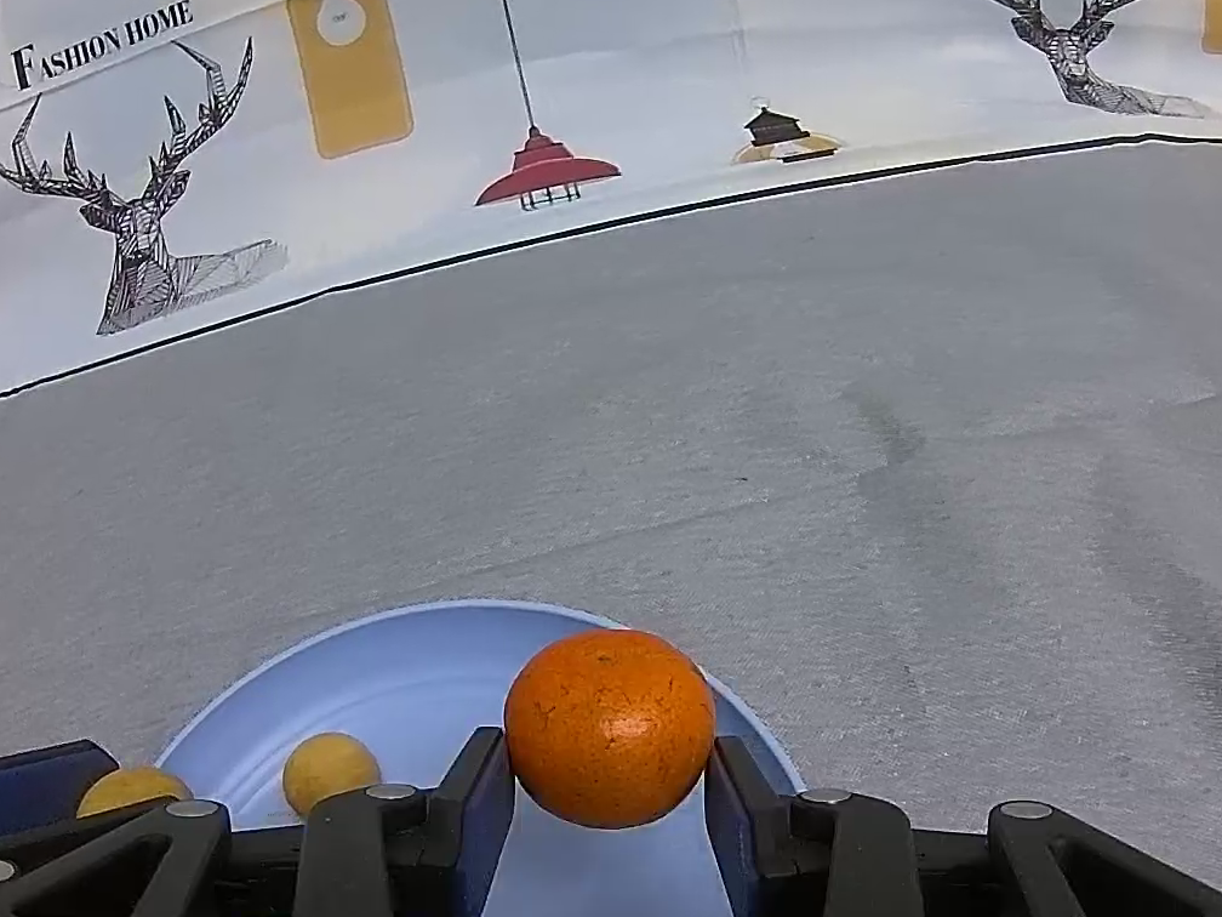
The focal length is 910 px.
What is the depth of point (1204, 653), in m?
0.234
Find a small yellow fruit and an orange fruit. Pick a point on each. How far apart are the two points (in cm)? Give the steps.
Small yellow fruit: at (332, 764), depth ~ 23.8 cm
Orange fruit: at (609, 721), depth ~ 13.2 cm
Offset in the image plane ~ 8.5 cm
Depth offset = 23.8 - 13.2 = 10.6 cm
Distance = sqrt(offset in the image plane**2 + depth offset**2) = sqrt(8.5**2 + 10.6**2) = 13.6 cm
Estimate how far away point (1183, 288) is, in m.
0.352
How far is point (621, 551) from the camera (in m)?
0.302
